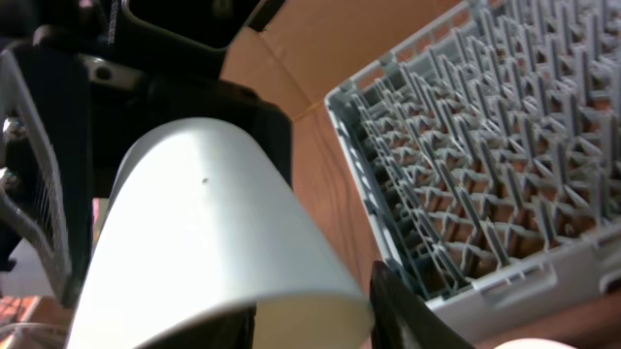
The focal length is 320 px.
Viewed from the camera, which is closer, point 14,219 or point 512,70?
point 14,219

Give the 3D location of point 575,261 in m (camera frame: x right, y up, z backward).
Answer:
(0.228, -0.075, -0.265)

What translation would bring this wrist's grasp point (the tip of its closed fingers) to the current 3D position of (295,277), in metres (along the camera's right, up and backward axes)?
(-0.003, 0.010, 0.021)

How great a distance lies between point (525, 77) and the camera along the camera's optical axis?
490 mm

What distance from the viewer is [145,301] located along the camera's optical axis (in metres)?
0.07

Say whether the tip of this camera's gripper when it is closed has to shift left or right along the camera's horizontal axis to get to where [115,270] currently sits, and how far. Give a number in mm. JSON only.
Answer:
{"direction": "left", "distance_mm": 47}

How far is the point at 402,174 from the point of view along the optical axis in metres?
0.52

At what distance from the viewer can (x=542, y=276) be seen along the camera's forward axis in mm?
287

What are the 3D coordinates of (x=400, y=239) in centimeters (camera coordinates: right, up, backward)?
(13.1, -9.5, -44.7)

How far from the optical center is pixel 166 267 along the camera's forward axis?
0.07m

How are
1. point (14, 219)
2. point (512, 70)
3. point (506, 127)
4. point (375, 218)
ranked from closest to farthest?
point (14, 219), point (375, 218), point (506, 127), point (512, 70)

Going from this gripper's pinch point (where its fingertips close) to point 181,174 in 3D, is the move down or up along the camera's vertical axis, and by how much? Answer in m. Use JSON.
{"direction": "up", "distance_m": 0.034}

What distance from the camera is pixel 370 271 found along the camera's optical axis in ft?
1.52

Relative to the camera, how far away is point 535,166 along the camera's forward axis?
404 mm

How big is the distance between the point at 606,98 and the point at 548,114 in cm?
6.4

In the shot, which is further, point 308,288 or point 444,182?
point 444,182

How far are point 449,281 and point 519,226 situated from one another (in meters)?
0.10

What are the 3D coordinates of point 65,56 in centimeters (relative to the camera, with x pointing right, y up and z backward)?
(-8.2, 4.0, -10.6)

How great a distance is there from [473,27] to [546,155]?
0.33 meters

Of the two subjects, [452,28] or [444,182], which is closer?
[444,182]

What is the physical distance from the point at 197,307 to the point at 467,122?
54.0cm

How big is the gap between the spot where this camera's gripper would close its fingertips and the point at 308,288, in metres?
0.02

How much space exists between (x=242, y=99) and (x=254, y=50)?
67.6 centimetres

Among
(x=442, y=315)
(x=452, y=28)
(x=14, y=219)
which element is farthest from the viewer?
(x=452, y=28)

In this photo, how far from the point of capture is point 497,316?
0.30 m

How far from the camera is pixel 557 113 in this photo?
42.6 centimetres

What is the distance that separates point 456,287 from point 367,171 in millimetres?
227
